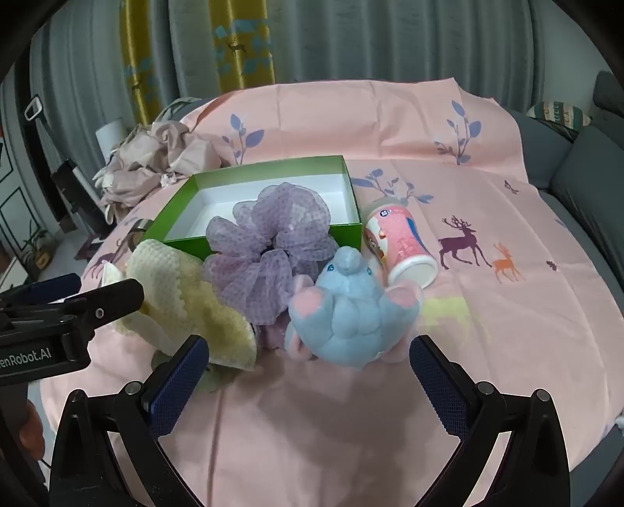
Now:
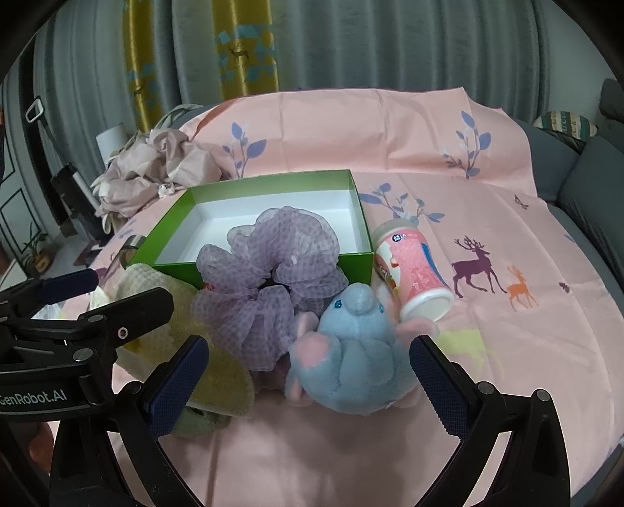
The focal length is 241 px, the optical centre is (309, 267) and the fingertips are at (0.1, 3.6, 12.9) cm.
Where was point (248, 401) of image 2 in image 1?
[252, 354]
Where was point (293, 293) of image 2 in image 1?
[291, 257]
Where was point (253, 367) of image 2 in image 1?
[256, 320]
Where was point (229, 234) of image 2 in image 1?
[235, 208]
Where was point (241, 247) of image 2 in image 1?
[246, 218]
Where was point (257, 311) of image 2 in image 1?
[260, 271]
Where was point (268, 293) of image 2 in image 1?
[269, 256]
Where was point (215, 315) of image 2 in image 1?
[223, 276]
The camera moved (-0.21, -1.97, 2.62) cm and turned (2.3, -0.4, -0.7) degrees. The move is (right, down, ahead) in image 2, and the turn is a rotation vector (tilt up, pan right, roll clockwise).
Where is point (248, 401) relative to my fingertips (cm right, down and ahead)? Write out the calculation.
Match in image 1: (252, 354)
Lens distortion: too large to triangulate
Depth: about 14.6 cm
Right of the camera: about -4.3 cm
Down from the camera: about 9.4 cm
From the fingertips = (right, down, depth) - fingertips = (-4.3, 9.4, 14.6) - (0.1, 3.6, 12.9) = (-4.4, 5.8, 1.7) cm
Would closing now pinch that exact spot? no
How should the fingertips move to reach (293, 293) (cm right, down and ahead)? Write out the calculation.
Match in image 1: (291, 257)
Lens distortion: small
Corrected for the turn = (291, 257) rotated by (-2.3, 0.4, 0.7) degrees = (293, 266)
Parallax in y = 266 - 293 = -27 px
Pixels from centre = 266 - 267 = -1 px
Depth = (focal length * move down - pixels from centre * move ahead) / parallax = (241 * (-1.97) - (-1) * 2.62) / (-27) = (-474.77 - (-2.62)) / (-27) = -472.15 / (-27) = 17.5 cm
Right of the camera = (x - centre x) * depth / focal length = (293 - 309) * 17.5 / 241 = -1.2 cm
Down from the camera = (y - centre y) * depth / focal length = (293 - 267) * 17.5 / 241 = 1.9 cm
From the fingertips = (right, down, depth) - fingertips = (-1.2, 1.9, 17.5) - (0.1, 3.6, 12.9) = (-1.3, -1.7, 4.6) cm
Would closing now pinch that exact spot? no
